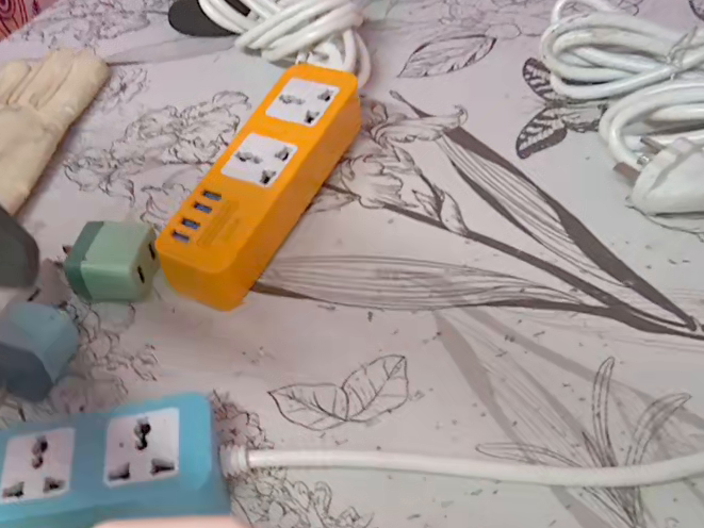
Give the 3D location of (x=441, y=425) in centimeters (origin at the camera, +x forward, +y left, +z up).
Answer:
(32.8, -3.6, -6.7)

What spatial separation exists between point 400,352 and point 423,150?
0.498ft

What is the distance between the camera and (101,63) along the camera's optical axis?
0.587 metres

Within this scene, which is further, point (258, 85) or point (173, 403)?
point (258, 85)

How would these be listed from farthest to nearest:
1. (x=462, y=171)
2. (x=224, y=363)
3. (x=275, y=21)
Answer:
(x=275, y=21) > (x=462, y=171) > (x=224, y=363)

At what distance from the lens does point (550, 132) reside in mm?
463

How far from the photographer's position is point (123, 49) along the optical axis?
2.064 feet

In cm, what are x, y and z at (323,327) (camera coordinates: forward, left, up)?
(37.6, 1.8, -3.1)

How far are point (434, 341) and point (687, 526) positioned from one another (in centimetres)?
12.3

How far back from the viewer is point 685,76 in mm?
456

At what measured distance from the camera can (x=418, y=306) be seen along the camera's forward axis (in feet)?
1.244

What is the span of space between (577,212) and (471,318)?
0.087m

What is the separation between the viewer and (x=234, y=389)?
13.89 inches

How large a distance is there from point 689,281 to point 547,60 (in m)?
0.160

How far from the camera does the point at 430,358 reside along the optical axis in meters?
0.355

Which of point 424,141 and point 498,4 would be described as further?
point 498,4

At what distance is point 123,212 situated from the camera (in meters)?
0.465
